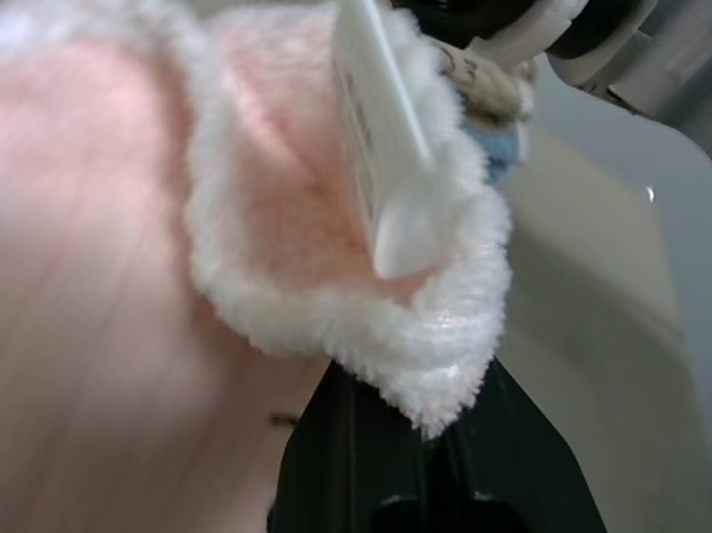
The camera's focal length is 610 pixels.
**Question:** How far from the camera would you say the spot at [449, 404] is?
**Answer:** ~6.5 cm

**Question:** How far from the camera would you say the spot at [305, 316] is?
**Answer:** ~7.4 cm

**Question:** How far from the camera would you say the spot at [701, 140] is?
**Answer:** ~23.8 cm

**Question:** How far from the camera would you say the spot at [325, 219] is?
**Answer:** ~9.2 cm

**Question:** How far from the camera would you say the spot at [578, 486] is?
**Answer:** ~6.4 cm

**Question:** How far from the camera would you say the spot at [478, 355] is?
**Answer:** ~6.7 cm

